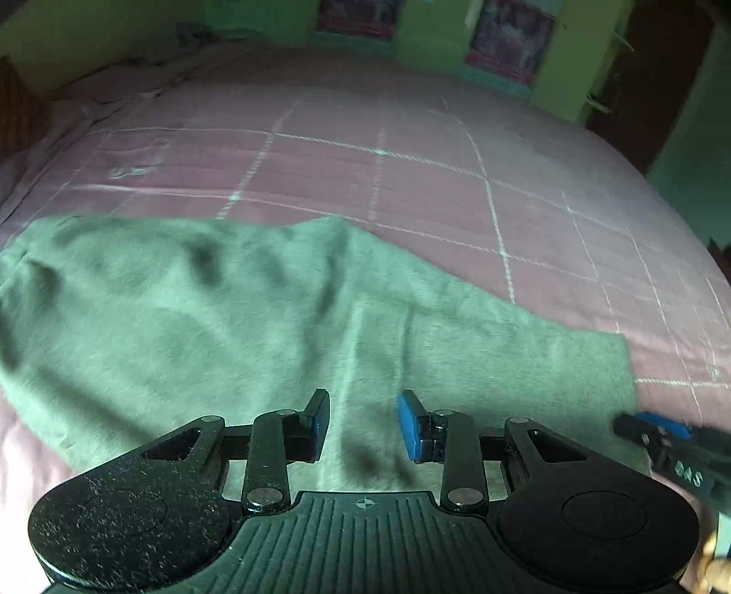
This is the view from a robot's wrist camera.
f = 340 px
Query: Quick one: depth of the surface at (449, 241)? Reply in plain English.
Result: About 13.1 inches from the camera.
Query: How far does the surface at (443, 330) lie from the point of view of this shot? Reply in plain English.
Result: The depth is 10.0 inches.
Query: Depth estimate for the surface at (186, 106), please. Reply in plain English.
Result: Approximately 17.9 inches.
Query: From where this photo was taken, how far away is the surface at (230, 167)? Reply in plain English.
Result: Depth: 14.0 inches.
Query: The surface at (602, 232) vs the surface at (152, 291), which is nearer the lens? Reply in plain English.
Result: The surface at (152, 291).
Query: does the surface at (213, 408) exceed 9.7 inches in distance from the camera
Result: nope
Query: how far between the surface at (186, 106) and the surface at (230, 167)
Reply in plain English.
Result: About 10.2 inches.
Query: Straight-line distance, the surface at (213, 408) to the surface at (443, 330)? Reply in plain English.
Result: That's roughly 6.8 inches.
